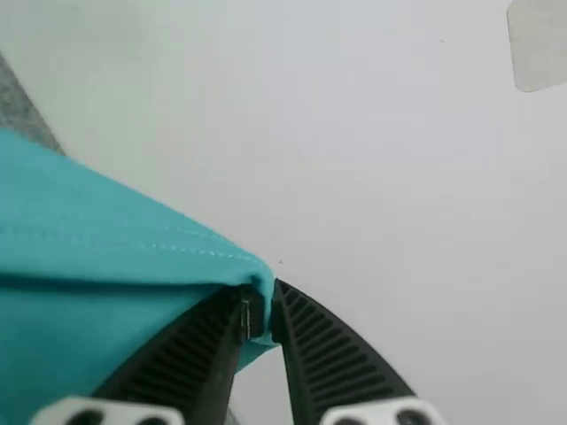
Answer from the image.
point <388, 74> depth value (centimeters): 27.6
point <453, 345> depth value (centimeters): 32.4
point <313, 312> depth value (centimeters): 10.8
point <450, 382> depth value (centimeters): 33.4
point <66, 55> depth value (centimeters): 30.7
